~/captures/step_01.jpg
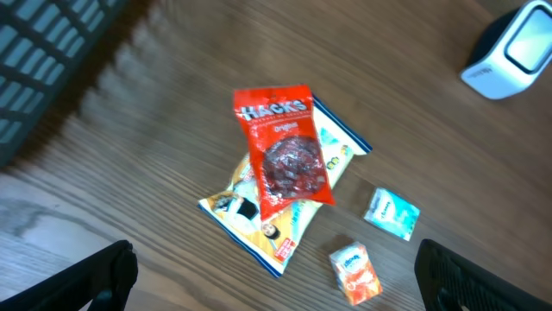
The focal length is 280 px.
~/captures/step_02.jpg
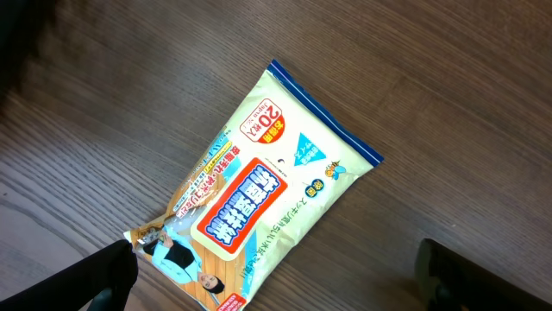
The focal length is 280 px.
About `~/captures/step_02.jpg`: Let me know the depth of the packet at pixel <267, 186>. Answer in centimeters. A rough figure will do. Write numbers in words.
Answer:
Twenty-six centimetres.
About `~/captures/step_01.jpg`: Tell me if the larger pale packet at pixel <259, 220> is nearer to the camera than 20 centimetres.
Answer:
No.
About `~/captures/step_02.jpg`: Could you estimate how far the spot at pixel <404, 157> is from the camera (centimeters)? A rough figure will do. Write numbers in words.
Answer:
Twenty-eight centimetres.
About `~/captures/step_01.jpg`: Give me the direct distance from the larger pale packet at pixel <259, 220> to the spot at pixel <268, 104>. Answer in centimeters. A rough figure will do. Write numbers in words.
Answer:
Fourteen centimetres.
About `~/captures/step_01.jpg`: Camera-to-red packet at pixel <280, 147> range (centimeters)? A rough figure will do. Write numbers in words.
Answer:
Thirty-four centimetres.
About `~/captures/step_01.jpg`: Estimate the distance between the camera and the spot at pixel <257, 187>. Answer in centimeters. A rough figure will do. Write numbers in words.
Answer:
Thirty-four centimetres.
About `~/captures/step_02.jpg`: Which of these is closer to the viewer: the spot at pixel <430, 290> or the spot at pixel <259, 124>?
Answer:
The spot at pixel <430, 290>.
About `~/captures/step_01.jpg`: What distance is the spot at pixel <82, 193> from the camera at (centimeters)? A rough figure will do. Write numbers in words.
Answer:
Thirty-four centimetres.
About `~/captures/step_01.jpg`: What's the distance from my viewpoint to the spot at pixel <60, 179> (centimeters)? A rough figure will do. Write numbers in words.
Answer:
Thirty-three centimetres.
